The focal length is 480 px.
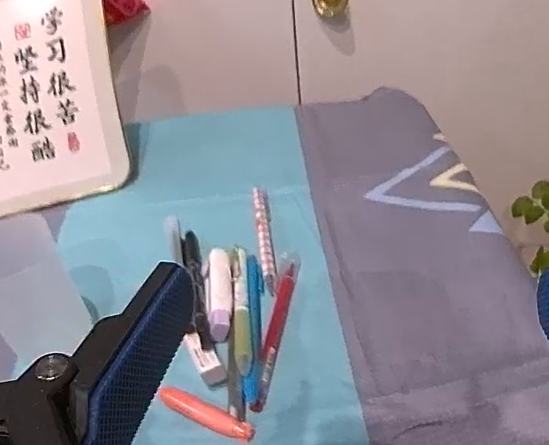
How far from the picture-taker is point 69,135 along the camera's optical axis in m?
0.475

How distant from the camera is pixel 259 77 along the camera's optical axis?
76.1 centimetres

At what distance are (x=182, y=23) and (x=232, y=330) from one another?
55.2 cm

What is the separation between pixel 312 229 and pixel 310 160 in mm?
113

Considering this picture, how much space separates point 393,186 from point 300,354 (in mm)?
205

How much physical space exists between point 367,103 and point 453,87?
0.238 m

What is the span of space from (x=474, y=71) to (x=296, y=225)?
49.5 cm

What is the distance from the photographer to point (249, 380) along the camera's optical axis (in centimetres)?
29.2

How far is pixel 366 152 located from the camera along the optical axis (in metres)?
0.506

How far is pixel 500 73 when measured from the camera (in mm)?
718

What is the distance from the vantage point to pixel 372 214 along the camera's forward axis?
0.424 m

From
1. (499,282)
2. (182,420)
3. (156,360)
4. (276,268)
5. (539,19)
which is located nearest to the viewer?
(156,360)

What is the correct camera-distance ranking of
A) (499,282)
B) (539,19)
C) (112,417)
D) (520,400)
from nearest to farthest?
(112,417), (520,400), (499,282), (539,19)

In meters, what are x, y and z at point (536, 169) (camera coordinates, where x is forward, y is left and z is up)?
(0.831, -0.505, 0.092)

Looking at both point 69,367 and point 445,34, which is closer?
point 69,367

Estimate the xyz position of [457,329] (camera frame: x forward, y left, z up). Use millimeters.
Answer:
(316, -124, -78)

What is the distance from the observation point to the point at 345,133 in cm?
54.3

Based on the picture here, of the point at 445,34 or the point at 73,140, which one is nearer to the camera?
the point at 73,140

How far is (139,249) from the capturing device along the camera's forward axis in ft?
1.387

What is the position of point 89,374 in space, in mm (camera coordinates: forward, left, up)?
(80, 34, -28)

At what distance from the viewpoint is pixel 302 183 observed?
47.3 centimetres

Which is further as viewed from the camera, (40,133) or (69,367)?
(40,133)

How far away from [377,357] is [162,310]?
0.236 m
